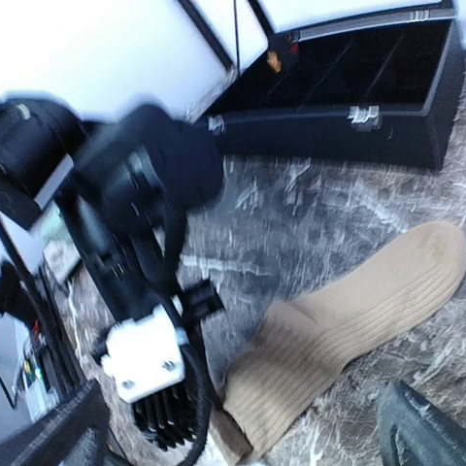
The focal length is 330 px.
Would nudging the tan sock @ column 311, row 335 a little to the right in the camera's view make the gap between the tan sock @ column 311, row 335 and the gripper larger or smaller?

larger

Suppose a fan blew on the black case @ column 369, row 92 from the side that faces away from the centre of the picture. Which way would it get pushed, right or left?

left

